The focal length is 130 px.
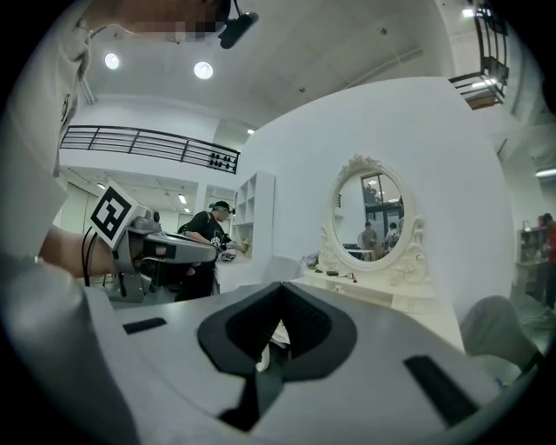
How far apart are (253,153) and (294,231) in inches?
83.27

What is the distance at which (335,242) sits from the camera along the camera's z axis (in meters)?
0.819

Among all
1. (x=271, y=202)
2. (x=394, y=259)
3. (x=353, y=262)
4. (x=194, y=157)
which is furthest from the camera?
(x=194, y=157)

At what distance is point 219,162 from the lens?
3.446 m

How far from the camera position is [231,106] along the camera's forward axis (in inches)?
135.95

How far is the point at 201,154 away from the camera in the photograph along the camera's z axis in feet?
10.085

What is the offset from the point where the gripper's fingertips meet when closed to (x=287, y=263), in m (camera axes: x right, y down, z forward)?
(0.085, 0.359, 1.085)

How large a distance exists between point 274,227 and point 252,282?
2.171 feet

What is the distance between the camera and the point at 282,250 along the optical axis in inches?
52.86

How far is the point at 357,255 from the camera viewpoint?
717 mm

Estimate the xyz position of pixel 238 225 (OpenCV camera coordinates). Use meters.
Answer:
(-0.621, 0.087, 1.927)

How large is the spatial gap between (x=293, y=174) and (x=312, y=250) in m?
0.797

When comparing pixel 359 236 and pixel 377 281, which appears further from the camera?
pixel 359 236

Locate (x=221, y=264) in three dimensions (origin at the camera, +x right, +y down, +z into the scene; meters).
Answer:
(-0.631, 0.491, 1.328)

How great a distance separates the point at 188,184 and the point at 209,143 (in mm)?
1332

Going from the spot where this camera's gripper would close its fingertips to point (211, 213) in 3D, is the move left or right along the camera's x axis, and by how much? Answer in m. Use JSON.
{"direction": "left", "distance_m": 0.849}

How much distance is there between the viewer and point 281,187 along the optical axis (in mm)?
1492

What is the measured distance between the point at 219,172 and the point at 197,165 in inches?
23.90

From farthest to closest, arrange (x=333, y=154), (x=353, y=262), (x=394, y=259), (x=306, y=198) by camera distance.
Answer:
(x=306, y=198) > (x=333, y=154) > (x=353, y=262) > (x=394, y=259)

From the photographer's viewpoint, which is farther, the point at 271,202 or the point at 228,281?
the point at 271,202

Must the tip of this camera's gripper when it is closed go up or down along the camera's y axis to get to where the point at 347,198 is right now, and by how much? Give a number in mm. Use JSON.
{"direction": "up", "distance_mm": 194}

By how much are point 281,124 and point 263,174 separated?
0.880 metres

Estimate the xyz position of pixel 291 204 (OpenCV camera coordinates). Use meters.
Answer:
(0.118, -0.151, 1.302)

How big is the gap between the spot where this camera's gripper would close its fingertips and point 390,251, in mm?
759

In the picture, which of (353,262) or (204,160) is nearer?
(353,262)

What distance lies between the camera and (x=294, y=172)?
1.315 m

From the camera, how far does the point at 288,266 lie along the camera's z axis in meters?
1.168
